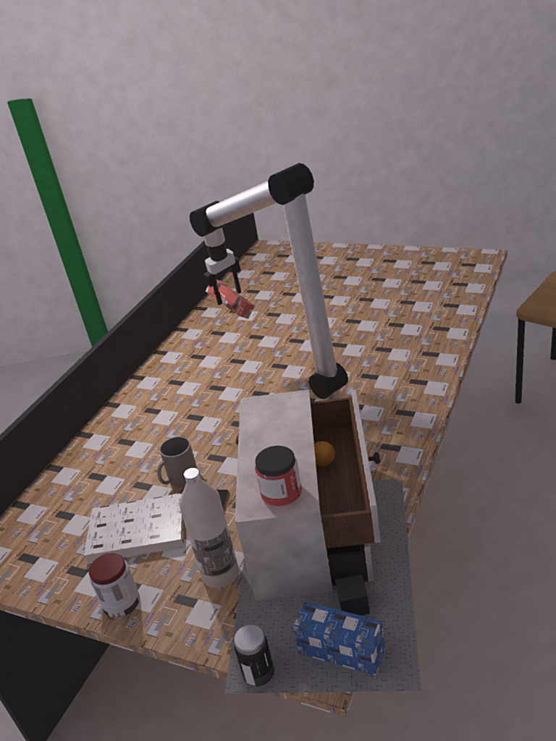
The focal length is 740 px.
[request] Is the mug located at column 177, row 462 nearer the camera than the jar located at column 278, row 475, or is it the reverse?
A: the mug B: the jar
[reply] B
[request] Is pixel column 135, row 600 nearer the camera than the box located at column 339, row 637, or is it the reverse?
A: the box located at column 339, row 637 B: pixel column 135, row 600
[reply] A
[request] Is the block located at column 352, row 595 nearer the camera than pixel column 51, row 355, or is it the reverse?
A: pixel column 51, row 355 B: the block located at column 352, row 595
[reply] B
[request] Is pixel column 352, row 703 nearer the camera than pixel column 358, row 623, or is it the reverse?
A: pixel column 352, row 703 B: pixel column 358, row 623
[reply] B
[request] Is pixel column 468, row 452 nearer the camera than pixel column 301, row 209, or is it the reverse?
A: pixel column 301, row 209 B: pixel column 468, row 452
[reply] A
